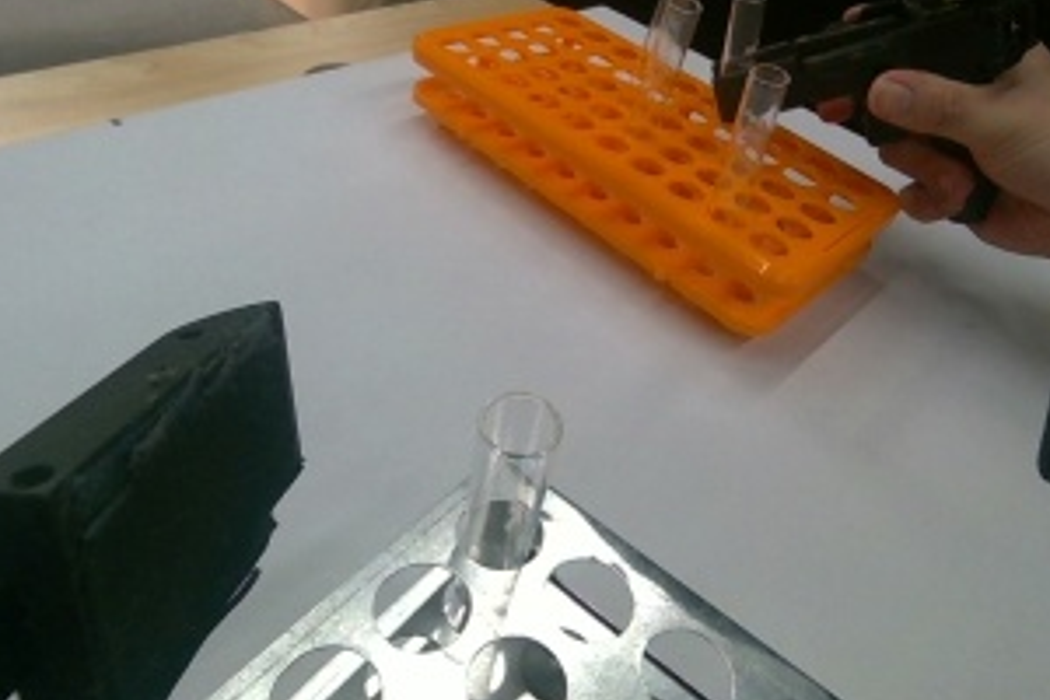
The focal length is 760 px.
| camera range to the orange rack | 37.8 cm |
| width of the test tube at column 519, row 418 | 1.3 cm |
